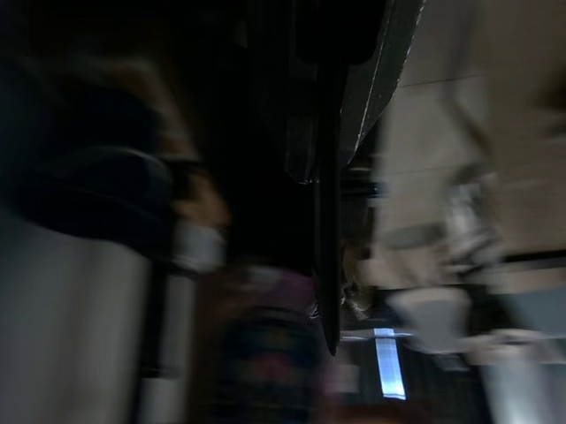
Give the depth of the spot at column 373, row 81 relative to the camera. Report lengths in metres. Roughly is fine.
That's 0.07 metres.

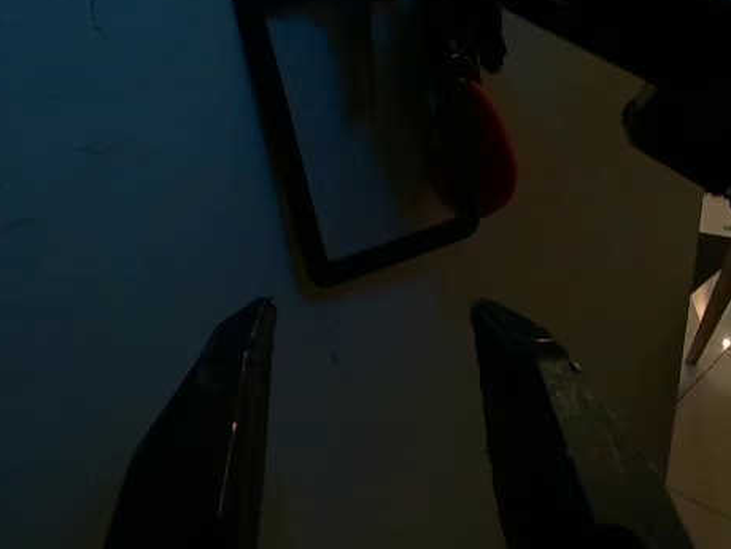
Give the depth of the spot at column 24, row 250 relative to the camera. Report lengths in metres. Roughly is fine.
That's 0.15 metres.

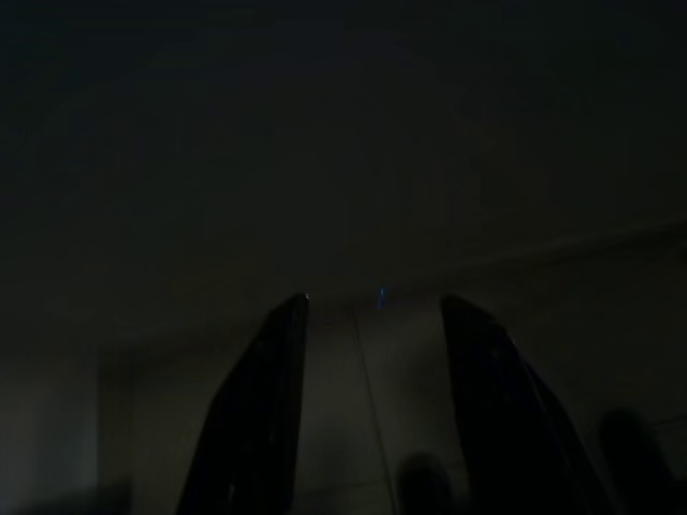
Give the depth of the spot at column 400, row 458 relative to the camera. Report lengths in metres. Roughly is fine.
That's 0.63 metres.

